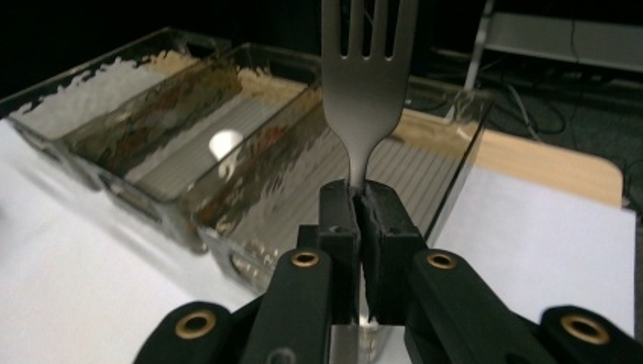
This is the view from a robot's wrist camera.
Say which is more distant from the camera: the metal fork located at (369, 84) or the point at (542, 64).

point at (542, 64)

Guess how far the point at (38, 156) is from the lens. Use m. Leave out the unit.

0.443

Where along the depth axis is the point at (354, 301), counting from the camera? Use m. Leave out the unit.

0.077

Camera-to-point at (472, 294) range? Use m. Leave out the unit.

0.059

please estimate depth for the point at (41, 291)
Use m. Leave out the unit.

0.295

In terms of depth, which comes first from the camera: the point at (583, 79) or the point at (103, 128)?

point at (103, 128)

